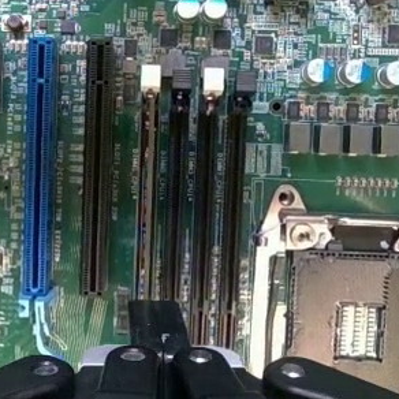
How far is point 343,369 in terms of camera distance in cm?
20.7

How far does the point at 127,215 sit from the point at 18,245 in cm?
4.2

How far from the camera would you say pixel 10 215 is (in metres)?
0.192

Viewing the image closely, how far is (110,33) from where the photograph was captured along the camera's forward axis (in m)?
0.188

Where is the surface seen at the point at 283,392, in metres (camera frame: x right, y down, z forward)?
(0.015, 0.036, 0.106)

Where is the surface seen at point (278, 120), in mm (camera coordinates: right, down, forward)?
(27, -28, 197)

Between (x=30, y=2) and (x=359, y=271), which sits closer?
(x=30, y=2)

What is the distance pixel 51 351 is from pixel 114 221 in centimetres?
5.1

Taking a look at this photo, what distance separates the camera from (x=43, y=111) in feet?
0.591

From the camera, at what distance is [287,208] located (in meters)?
0.200

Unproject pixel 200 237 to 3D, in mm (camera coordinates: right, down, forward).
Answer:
(0, 13, 196)

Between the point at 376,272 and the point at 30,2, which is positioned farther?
the point at 376,272

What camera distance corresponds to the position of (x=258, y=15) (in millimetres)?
193

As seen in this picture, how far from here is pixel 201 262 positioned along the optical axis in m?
0.197

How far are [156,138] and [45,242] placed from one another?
54mm

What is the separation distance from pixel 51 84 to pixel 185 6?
53 millimetres

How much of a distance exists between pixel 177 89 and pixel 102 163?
0.124ft

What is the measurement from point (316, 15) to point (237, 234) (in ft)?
0.270

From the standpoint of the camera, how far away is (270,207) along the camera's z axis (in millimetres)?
199

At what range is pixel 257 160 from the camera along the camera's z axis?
0.650 feet
